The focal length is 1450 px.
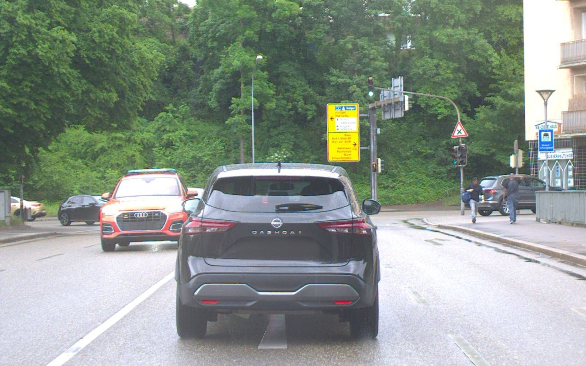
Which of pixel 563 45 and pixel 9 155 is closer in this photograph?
pixel 9 155

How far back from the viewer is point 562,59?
62.8m

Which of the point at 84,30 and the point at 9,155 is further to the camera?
the point at 9,155

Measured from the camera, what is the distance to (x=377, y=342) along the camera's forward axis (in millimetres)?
12374

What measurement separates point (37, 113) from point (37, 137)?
3332 mm

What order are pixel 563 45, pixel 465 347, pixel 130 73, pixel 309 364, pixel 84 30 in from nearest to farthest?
pixel 309 364
pixel 465 347
pixel 84 30
pixel 130 73
pixel 563 45

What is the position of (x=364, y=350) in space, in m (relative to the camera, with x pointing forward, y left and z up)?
(12.43, -0.61, -1.43)

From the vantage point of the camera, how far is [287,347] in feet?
40.7

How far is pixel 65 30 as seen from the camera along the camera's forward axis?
53.2 metres

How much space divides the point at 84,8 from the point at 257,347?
4401cm

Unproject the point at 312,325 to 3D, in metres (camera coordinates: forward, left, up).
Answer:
(12.17, -0.16, -1.18)

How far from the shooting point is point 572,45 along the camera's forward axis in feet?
203

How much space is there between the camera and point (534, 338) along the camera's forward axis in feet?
43.6

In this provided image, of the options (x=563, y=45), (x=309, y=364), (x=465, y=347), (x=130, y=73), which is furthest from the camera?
(x=563, y=45)

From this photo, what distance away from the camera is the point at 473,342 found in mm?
12916

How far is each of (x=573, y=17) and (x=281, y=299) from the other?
51.7m

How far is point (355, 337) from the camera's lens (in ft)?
44.1

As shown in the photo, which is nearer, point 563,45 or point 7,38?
point 7,38

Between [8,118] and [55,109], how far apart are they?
3777 millimetres

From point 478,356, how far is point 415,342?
1173mm

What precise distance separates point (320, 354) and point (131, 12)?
44.9 metres

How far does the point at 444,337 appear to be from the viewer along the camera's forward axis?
13236mm

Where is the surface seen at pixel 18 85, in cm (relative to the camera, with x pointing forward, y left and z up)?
(5305, 1001, 353)
